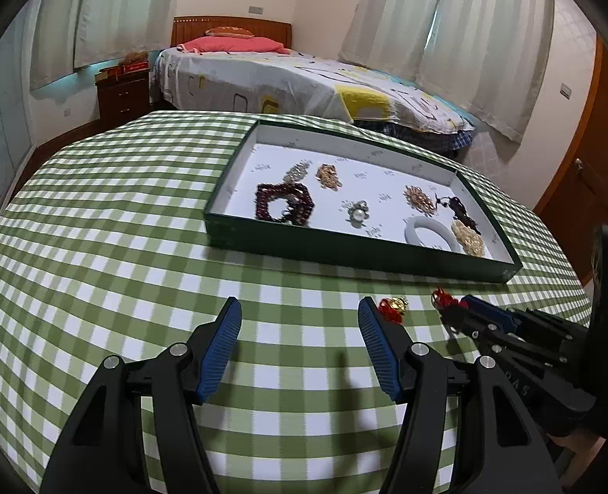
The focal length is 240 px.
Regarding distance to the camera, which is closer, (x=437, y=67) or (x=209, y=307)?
(x=209, y=307)

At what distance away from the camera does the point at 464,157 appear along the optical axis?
1.413m

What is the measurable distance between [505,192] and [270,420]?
1930 mm

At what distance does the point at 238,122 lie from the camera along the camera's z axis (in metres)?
0.357

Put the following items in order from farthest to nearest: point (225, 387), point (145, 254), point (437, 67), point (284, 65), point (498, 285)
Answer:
point (437, 67)
point (284, 65)
point (498, 285)
point (145, 254)
point (225, 387)

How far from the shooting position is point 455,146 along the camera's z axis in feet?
3.938

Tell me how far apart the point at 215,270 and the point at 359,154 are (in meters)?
0.265

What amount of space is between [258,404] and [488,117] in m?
1.890

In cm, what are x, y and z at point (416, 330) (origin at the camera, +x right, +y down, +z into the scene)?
(8.5, 6.4, 16.3)

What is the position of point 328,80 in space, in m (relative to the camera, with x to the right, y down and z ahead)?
(0.068, -0.446, 0.537)

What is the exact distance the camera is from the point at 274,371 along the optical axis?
0.421ft

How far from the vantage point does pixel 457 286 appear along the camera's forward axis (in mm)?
202

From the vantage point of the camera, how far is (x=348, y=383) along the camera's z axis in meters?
0.130

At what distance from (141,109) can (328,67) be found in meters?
1.511

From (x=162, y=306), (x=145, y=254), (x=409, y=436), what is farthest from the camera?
(x=145, y=254)

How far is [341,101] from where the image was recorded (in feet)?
1.576

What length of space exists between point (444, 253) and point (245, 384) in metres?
0.174

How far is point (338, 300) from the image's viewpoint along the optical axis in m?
0.171

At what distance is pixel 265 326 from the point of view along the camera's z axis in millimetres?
148

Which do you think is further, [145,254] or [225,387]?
[145,254]

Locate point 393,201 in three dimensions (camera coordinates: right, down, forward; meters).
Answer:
(0.108, -0.054, 0.276)

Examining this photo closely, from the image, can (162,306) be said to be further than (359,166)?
No

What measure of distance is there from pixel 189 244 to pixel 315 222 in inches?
4.46
